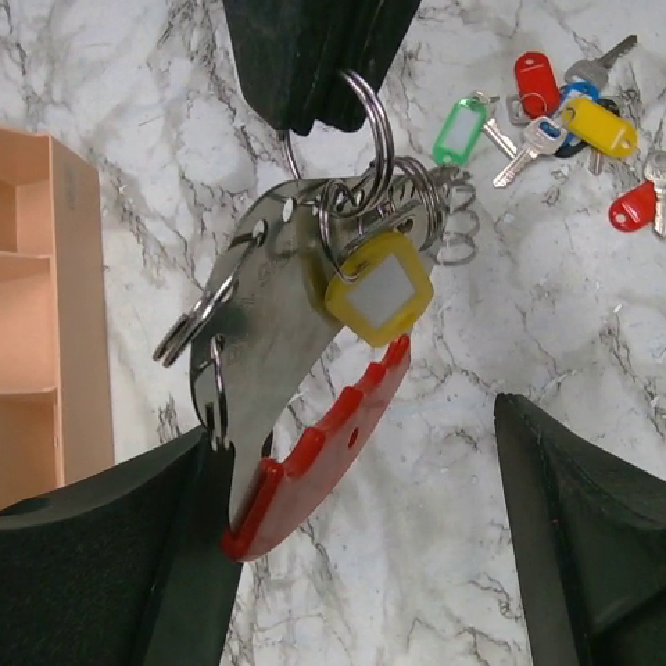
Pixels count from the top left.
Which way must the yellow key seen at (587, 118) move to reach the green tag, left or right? left
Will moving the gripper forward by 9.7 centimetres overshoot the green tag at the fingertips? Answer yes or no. no
